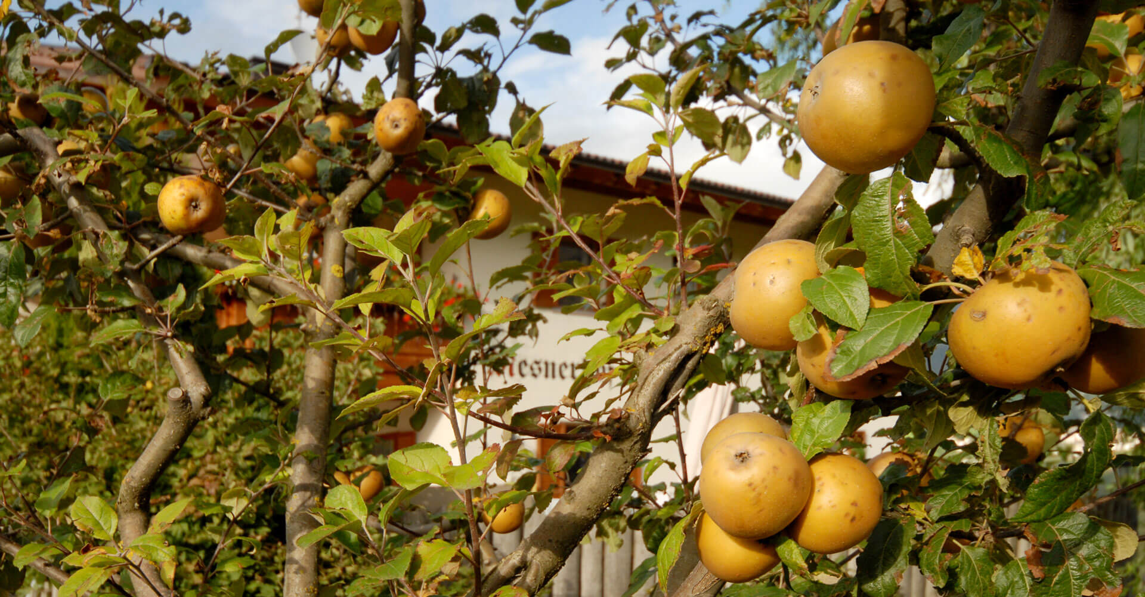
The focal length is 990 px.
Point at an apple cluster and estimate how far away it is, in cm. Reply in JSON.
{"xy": [776, 497], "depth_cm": 60.5}
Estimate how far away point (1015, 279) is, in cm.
54.3
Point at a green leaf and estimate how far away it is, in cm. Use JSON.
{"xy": [890, 234], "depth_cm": 55.9}
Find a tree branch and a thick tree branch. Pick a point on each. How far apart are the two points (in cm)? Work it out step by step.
Tree branch: pixel (324, 362), depth ≈ 108.1 cm
Thick tree branch: pixel (214, 261), depth ≈ 105.1 cm
Difference across the image ≈ 15.4 cm
Depth difference = 108.1 − 105.1 = 3.0 cm
Straight-line distance = √(difference across the image² + depth difference²) = √(15.4² + 3.0²) = 15.7 cm
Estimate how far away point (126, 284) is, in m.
1.084
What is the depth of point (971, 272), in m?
0.566
